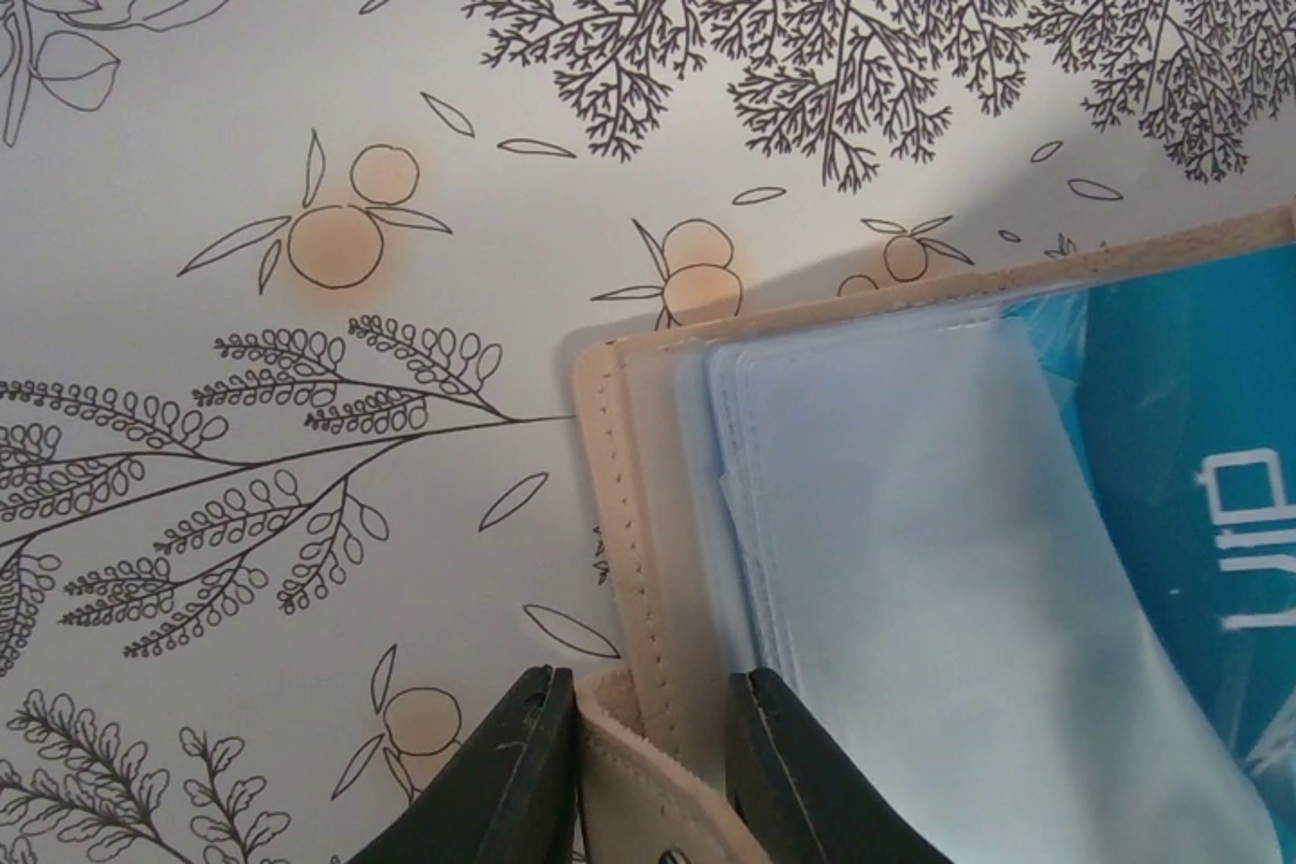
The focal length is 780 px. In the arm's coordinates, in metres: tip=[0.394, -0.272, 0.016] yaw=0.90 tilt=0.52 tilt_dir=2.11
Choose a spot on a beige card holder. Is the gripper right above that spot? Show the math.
Beige card holder: at (627, 760)
Spot straight below the gripper: (653, 711)
Offset right in the picture: about -0.005 m
Offset up in the picture: about -0.002 m
Picture right, in the arm's axes = (cos(yaw), sin(yaw)) = (cos(0.90), sin(0.90)) = (0.622, 0.783)
Picture up, in the arm's axes = (-sin(yaw), cos(yaw)) = (-0.783, 0.622)
Move = offset right * picture right + offset up * picture up = -0.005 * (0.622, 0.783) + (-0.002) * (-0.783, 0.622) = (-0.002, -0.005) m
New position = tip + move = (0.394, -0.272) + (-0.002, -0.005) = (0.392, -0.277) m
Length of the move = sqrt((-0.002)^2 + (-0.005)^2) = 0.005 m
Lined up (within 0.02 m)? 0.005 < 0.02, so yes
